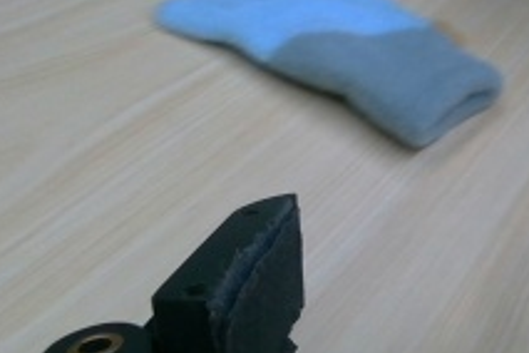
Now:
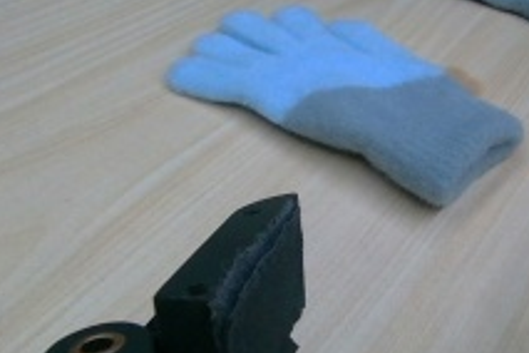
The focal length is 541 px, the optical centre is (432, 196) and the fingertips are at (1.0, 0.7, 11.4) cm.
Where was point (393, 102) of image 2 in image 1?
[378, 48]
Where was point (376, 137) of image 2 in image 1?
[358, 79]
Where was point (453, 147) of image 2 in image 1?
[433, 91]
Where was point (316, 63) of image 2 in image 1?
[304, 8]
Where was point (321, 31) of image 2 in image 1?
out of view
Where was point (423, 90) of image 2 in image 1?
[408, 39]
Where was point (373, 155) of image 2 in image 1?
[354, 96]
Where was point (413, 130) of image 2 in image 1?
[396, 74]
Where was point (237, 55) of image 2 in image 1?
out of view
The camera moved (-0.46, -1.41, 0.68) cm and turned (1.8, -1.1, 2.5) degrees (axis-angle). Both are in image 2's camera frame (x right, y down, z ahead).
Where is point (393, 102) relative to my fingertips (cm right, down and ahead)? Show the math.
In image 1: (378, 48)
Lens distortion: small
With the camera's turn undone = (378, 48) rotated by (-1.8, 1.1, -2.5) degrees = (383, 69)
Shift in y = 69 - 102 = -33 px
Pixels from centre = 69 - 196 = -127 px
Depth = (focal length * move down - pixels from centre * move ahead) / shift = (541 * (-1.41) - (-127) * 0.68) / (-33) = (-762.81 - (-86.36)) / (-33) = -676.45 / (-33) = 20.5 cm
Right of the camera = (x - centre x) * depth / focal length = (393 - 432) * 20.5 / 541 = -1.5 cm
Down from the camera = (y - centre y) * depth / focal length = (102 - 196) * 20.5 / 541 = -3.6 cm
From the fingertips = (right, down, depth) - fingertips = (-1.5, -3.6, 20.5) - (1.0, 0.7, 11.4) = (-2.5, -4.3, 9.1) cm
Would the fingertips close on that exact spot? no
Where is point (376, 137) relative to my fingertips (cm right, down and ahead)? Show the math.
In image 1: (358, 79)
Lens distortion: small
With the camera's turn undone = (358, 79) rotated by (-1.8, 1.1, -2.5) degrees = (364, 100)
Shift in y = 100 - 137 = -37 px
Pixels from centre = 100 - 196 = -96 px
Depth = (focal length * move down - pixels from centre * move ahead) / shift = (541 * (-1.41) - (-96) * 0.68) / (-37) = (-762.81 - (-65.28)) / (-37) = -697.53 / (-37) = 18.9 cm
Right of the camera = (x - centre x) * depth / focal length = (376 - 432) * 18.9 / 541 = -2.0 cm
Down from the camera = (y - centre y) * depth / focal length = (137 - 196) * 18.9 / 541 = -2.1 cm
From the fingertips = (right, down, depth) - fingertips = (-2.0, -2.1, 18.9) - (1.0, 0.7, 11.4) = (-3.0, -2.8, 7.5) cm
Would the fingertips close on that exact spot? no
